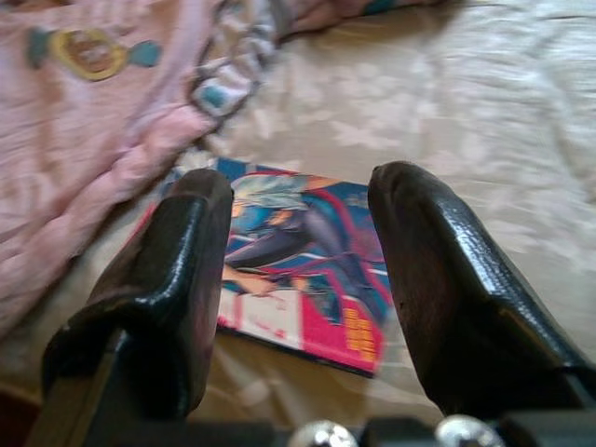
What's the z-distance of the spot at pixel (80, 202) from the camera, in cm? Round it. 31 centimeters.
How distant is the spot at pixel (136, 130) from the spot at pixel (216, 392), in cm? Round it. 25 centimeters.
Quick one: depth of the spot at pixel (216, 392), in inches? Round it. 10 inches.
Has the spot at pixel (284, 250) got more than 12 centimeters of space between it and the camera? Yes.
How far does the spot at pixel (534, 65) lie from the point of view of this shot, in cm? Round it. 46 centimeters.
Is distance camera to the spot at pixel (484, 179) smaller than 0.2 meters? No.
